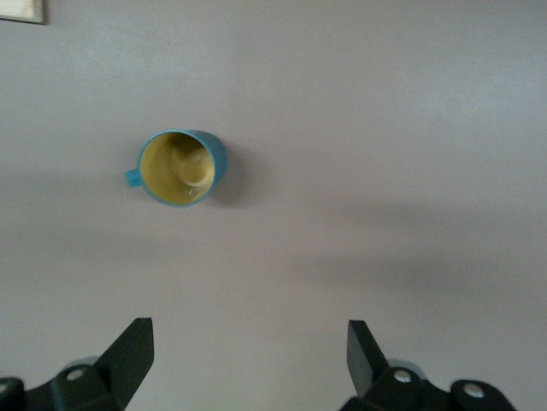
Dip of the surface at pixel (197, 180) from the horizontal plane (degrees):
5
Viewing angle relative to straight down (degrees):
14
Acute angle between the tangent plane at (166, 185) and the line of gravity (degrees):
1
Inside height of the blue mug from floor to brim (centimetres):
9.2
